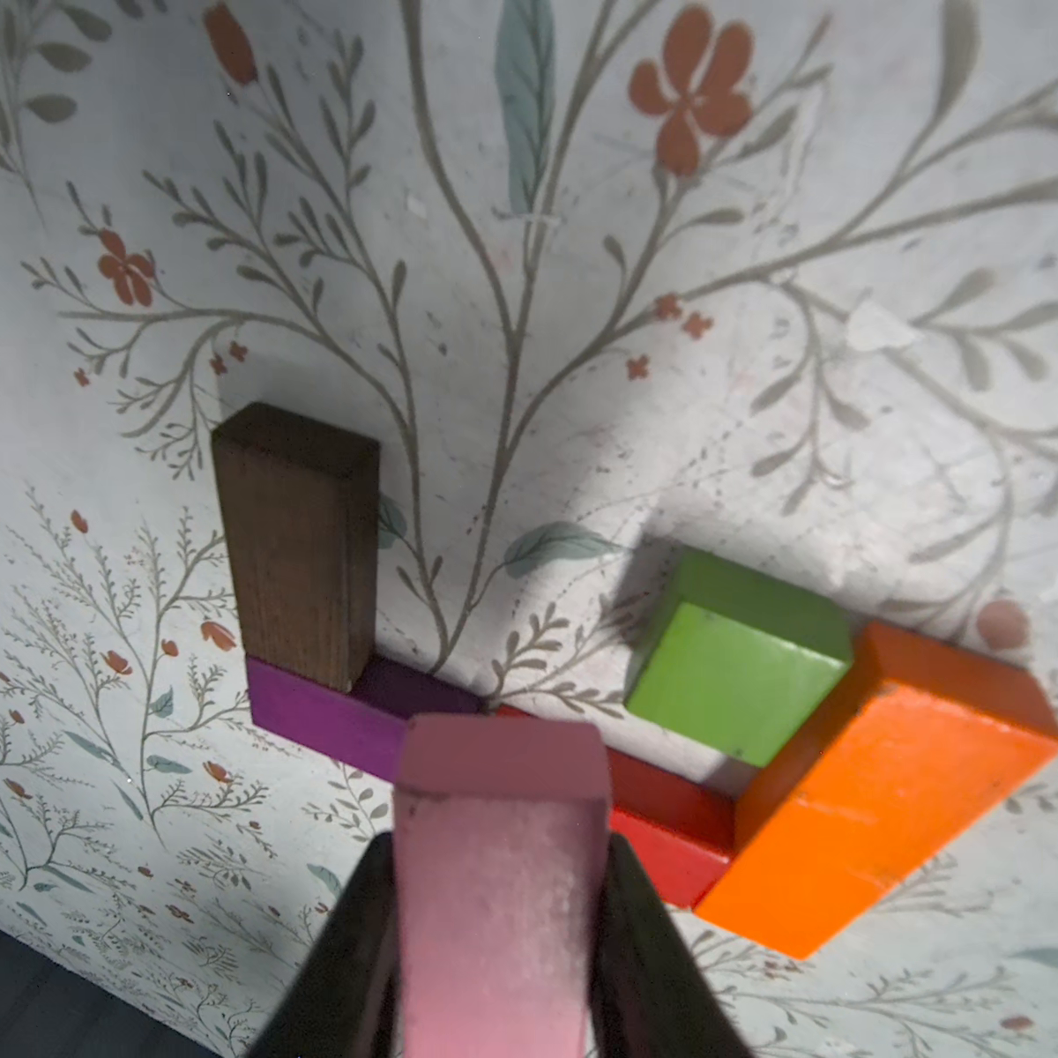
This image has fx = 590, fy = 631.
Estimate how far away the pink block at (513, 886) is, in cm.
7.8
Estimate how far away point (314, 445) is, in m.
0.114
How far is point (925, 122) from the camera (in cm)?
7.2
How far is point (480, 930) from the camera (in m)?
0.081
